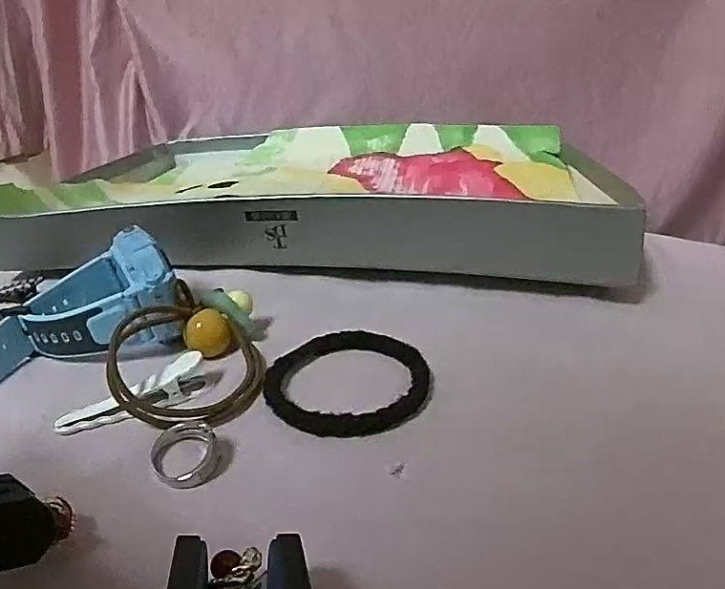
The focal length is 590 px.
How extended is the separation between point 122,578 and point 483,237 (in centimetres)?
18.3

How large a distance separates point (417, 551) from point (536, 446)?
0.179 feet

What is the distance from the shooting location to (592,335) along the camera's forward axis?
22.5 centimetres

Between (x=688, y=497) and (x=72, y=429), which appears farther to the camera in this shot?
(x=72, y=429)

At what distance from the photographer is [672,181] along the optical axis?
3.046 feet

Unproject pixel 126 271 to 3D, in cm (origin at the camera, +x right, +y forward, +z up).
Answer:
(-8.8, 20.9, 1.0)

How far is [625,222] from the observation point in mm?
225

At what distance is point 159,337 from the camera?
0.211 meters

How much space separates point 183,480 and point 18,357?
11.4 cm

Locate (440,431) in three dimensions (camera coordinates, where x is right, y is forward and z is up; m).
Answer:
(0.024, 0.174, -0.040)

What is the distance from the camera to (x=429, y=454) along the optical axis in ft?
0.538

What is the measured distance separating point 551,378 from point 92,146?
106.5 cm

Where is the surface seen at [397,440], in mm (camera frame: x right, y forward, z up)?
(11, 171, -43)

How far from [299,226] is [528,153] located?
10.14 inches

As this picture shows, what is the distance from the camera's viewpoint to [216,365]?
0.207 m

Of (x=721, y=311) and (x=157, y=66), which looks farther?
(x=157, y=66)

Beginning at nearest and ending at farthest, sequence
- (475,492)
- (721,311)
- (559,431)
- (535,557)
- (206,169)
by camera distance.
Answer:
(535,557)
(475,492)
(559,431)
(721,311)
(206,169)

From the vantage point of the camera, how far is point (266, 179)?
0.444 metres

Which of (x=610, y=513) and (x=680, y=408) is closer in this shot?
(x=610, y=513)

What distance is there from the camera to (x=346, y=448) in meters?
0.168

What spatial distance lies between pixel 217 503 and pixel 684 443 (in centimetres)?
14.6

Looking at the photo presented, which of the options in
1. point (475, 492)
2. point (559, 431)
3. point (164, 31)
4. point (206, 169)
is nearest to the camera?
point (475, 492)

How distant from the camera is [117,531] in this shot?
135mm
